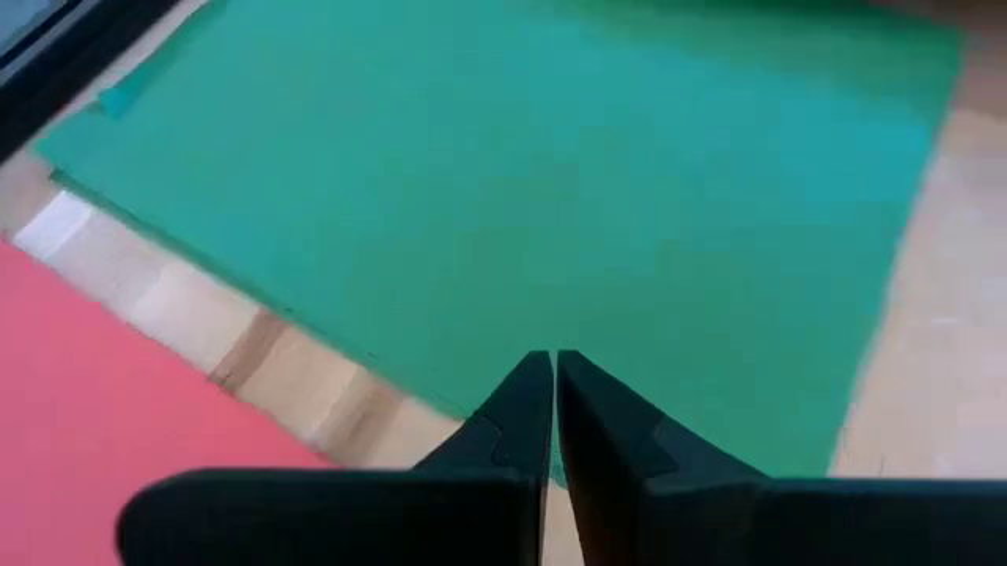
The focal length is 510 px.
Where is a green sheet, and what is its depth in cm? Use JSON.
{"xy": [488, 180], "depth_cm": 20.0}
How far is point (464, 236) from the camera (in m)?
0.19
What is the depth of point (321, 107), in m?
0.22
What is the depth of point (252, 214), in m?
0.20
